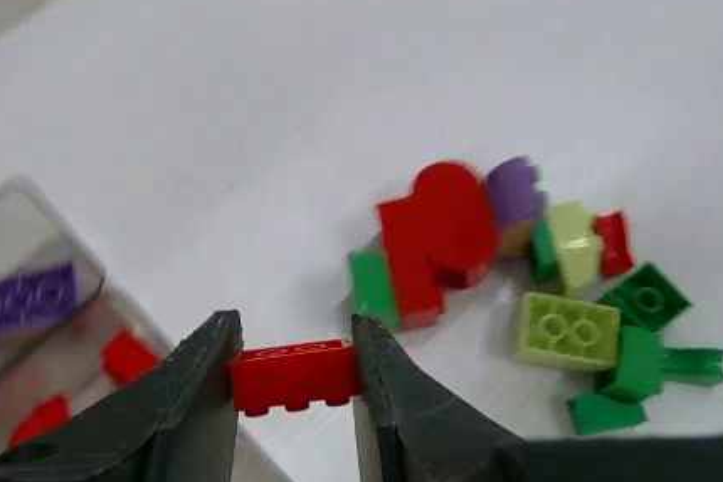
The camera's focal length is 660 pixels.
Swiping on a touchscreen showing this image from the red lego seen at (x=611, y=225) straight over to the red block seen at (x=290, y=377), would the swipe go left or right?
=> left
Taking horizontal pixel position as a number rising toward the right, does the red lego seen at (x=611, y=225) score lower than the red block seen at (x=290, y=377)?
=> no
